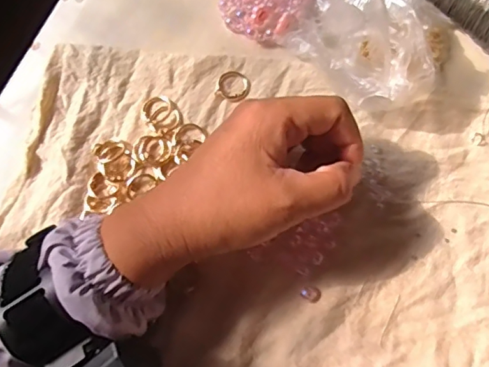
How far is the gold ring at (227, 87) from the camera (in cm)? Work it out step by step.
Endpoints: (215, 86), (251, 86)
Actual size: about 2.6 cm
Size in pixels = 251 - 215 = 36 px
Focal length: about 490 px
Distance = focal length * actual size / size in pixels = 490 * 2.6 / 36 = 35.4 cm
